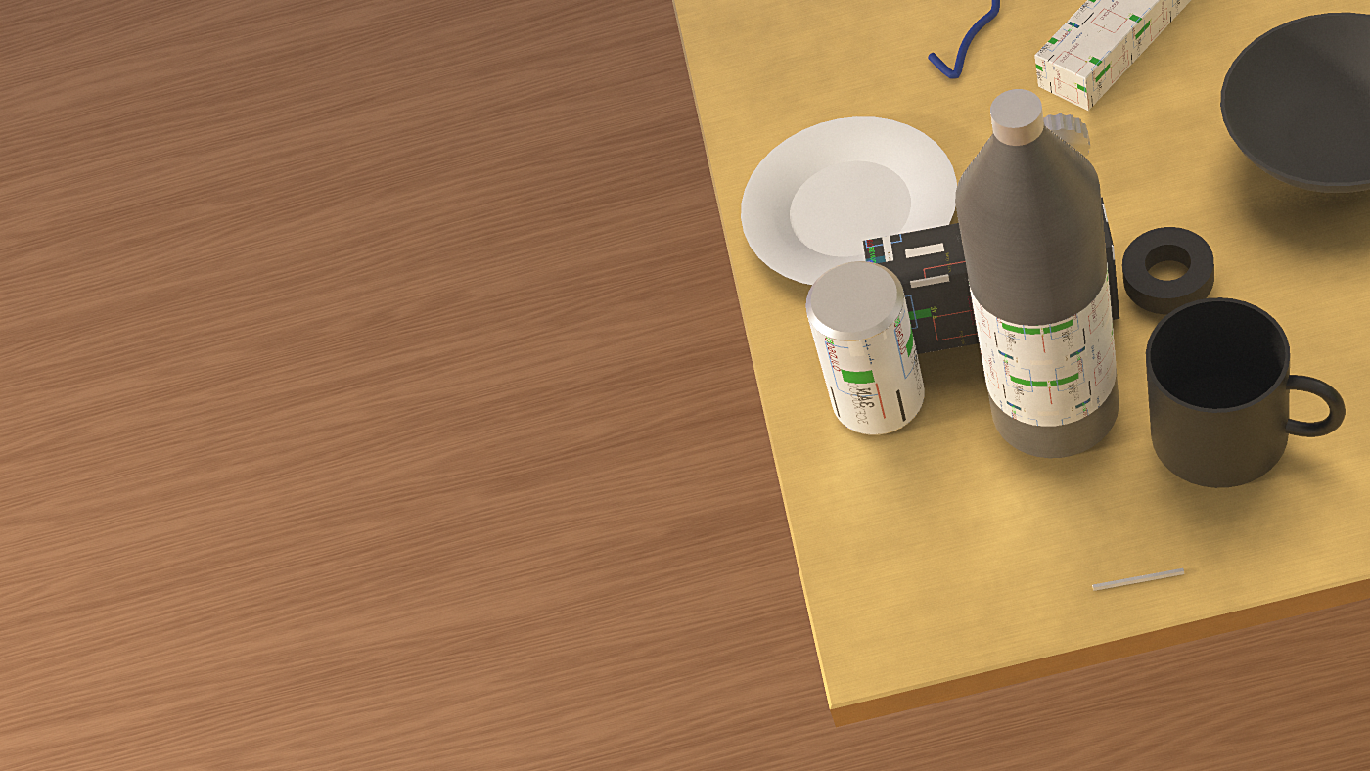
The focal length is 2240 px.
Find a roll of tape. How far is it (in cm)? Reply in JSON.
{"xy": [1166, 249], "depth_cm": 159.6}
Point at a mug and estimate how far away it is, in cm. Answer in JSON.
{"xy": [1222, 375], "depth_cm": 153.5}
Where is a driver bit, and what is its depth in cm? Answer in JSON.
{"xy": [1138, 579], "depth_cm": 146.1}
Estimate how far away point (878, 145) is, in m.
1.71
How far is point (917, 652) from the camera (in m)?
1.47
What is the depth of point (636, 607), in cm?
252.9
